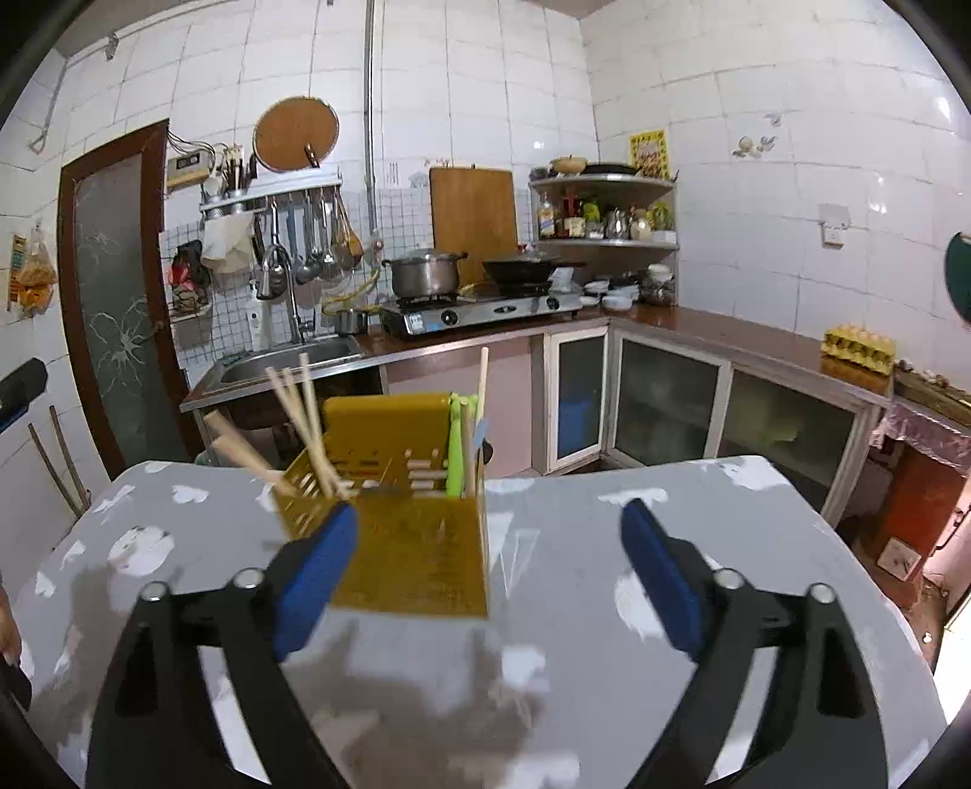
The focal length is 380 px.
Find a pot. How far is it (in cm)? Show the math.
Position in the image: (429, 272)
Opposite edges: (391, 279), (457, 267)
Size in pixels = √((457 - 391)² + (279 - 267)²) = 67 px
Actual size ≈ 23.5 cm
Distance = focal length × actual size / size in pixels = 380 × 23.5 / 67 = 133.3 cm
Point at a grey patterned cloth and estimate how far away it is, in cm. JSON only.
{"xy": [558, 691], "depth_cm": 19.8}
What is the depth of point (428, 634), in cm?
25.4
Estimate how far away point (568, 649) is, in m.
0.232
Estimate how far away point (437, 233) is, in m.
1.544
